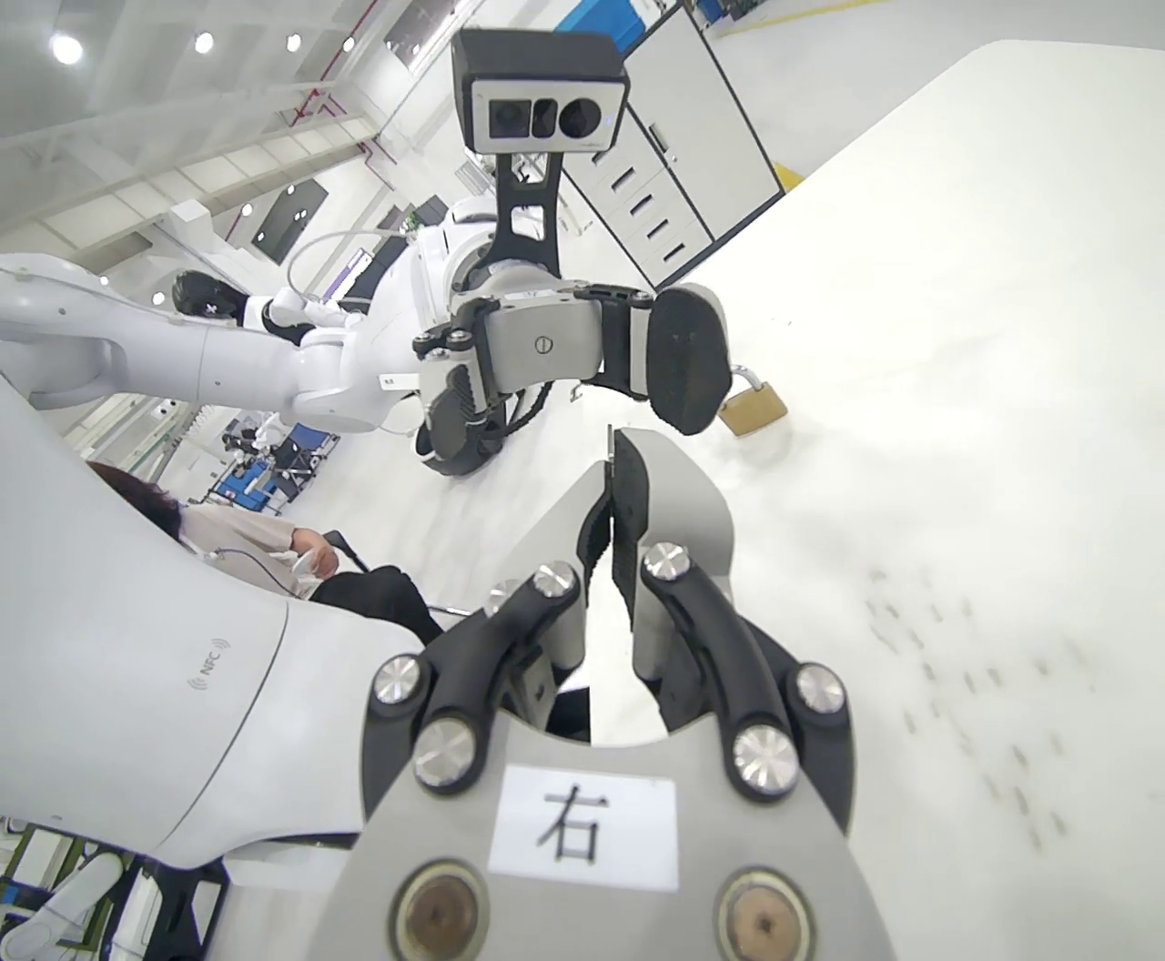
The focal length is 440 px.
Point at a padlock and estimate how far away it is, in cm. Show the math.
Position in the image: (754, 409)
Edges: (721, 419), (768, 383)
Apparent span = √((768 - 721)² + (419 - 383)²) = 59 px
Real span ≈ 4.3 cm
Distance = focal length · real span / apparent span = 440 · 4.3 / 59 = 32.1 cm
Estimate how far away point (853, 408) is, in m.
0.289
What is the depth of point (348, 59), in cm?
477.9
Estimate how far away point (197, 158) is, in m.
4.098
